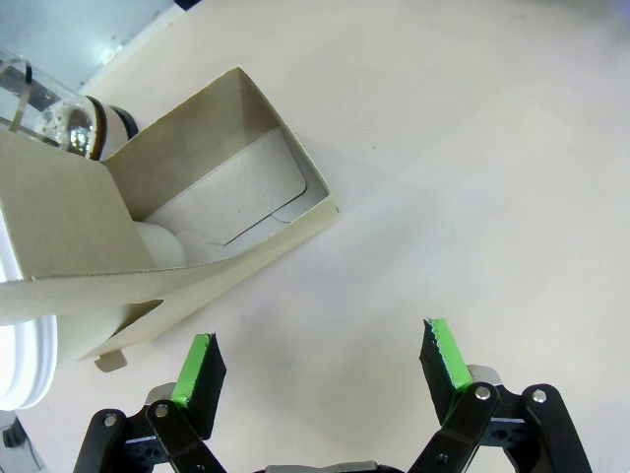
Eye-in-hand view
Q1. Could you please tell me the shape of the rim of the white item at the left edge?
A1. Round, with a curved edge.

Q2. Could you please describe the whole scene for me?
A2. An open beige carrier with a white rounded item in it sits on a pale surface, towards the left of the view. A clear, shiny vessel lies behind it at the upper left. Two black gripper fingers with green pads reach in from the bottom, with nothing between them.

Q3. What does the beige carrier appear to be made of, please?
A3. It appears to be made of cardboard.

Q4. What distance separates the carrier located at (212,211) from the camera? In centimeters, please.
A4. 25.6 cm

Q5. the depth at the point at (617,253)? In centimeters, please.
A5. 21.5 cm

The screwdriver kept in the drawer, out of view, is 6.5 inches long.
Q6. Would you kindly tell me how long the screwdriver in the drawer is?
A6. The screwdriver is 6.5 inches long.

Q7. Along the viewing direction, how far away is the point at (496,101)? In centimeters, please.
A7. 23.8 cm

